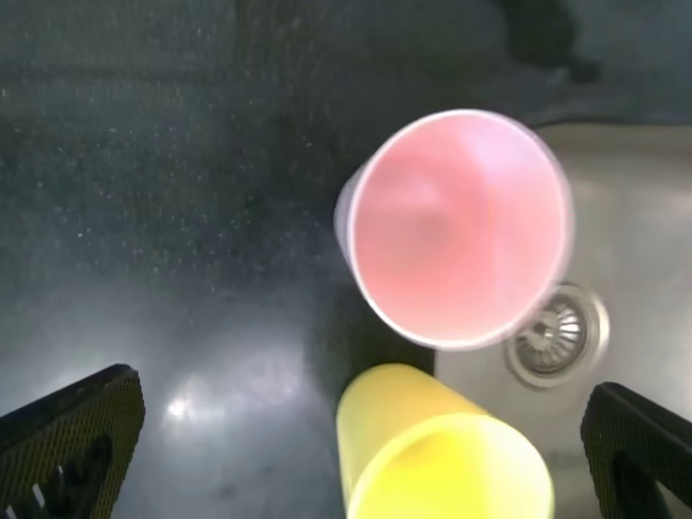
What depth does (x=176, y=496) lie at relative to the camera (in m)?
0.231

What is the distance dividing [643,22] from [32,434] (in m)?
0.333

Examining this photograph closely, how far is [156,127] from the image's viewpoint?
212mm

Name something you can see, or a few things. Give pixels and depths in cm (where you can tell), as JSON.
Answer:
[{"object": "pink cup", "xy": [457, 228]}, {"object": "yellow cup", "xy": [443, 447], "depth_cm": 20.5}]

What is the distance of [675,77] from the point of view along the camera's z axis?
27.4 centimetres

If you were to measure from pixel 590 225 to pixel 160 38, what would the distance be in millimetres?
245

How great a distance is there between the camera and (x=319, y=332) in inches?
9.50

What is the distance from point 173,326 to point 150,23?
138 millimetres

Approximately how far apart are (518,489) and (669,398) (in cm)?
18.0

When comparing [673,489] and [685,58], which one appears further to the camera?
[685,58]

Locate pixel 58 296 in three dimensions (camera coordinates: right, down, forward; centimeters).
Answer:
(-13.1, 1.7, 21.0)

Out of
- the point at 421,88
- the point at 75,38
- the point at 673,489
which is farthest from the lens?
the point at 421,88

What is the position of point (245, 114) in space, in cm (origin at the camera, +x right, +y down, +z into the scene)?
(-4.8, -6.9, 22.1)

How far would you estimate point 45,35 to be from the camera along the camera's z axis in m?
0.200

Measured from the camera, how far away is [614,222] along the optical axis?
0.893 feet

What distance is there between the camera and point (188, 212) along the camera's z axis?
219 mm

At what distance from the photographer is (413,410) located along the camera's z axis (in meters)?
0.183

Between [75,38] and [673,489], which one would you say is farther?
[75,38]
